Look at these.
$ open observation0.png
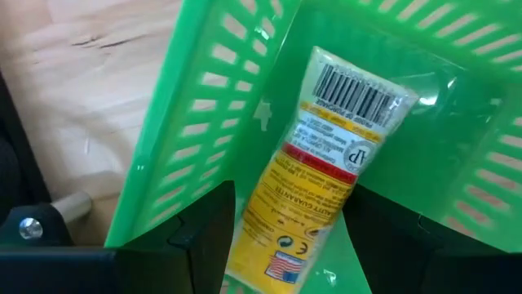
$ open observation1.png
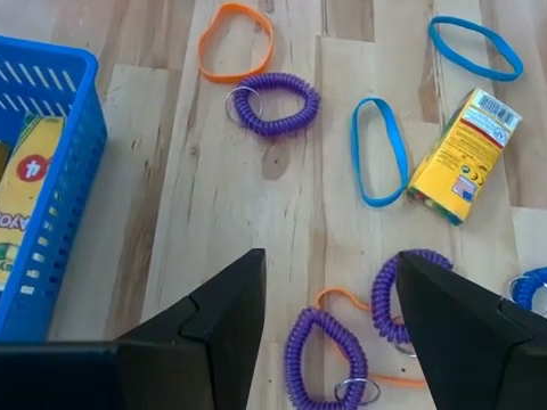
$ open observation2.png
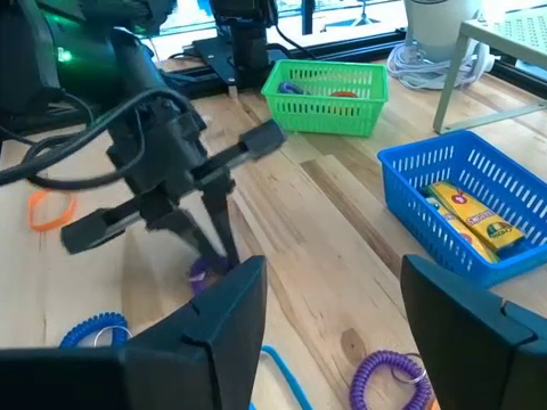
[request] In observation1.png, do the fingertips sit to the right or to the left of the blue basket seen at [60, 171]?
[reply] right
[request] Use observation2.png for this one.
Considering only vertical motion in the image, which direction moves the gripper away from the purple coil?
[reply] up
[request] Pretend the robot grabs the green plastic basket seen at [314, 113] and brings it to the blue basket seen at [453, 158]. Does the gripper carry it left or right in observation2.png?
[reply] right
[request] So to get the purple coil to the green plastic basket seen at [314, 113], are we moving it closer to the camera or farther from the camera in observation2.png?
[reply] farther
